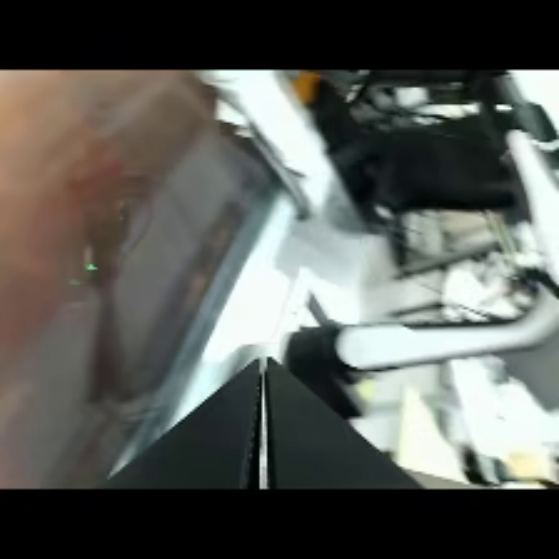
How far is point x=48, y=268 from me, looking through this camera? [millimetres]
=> Looks like 554 mm.
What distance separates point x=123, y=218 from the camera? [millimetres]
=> I'd say 659 mm.
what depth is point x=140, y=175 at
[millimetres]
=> Its depth is about 703 mm.
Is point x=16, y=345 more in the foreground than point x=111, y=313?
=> Yes.
